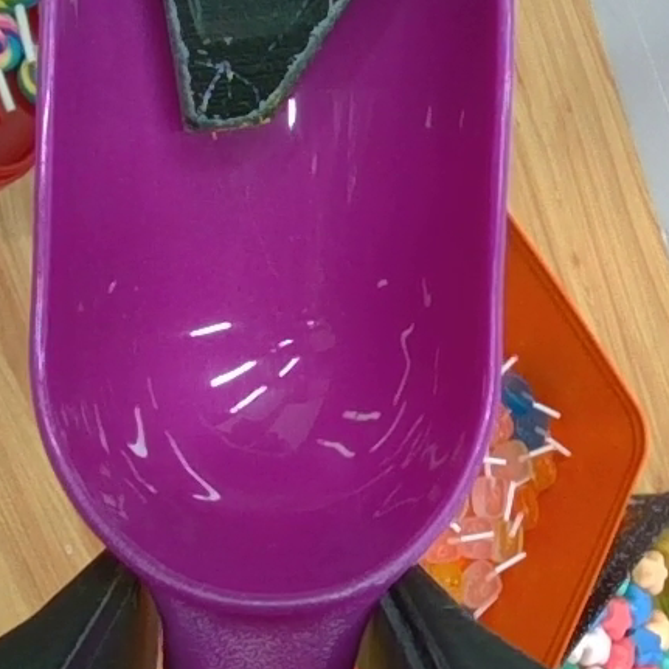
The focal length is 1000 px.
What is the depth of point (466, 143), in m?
0.123
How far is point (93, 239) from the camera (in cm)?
12.7
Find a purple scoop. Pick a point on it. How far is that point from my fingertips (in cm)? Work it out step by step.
Where the fingertips would meet: at (248, 559), depth ≈ 14.9 cm
Purple scoop: at (272, 354), depth ≈ 12.9 cm
Ahead = object depth - fingertip depth = 12.9 - 14.9 = -2.0 cm
Right of the fingertips ≈ 0.3 cm
Down from the fingertips ≈ -2.9 cm
Distance = sqrt(ahead^2 + right^2 + down^2) = sqrt((-2.0)^2 + 0.3^2 + (-2.9)^2) = 3.5 cm
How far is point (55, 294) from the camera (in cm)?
12.5
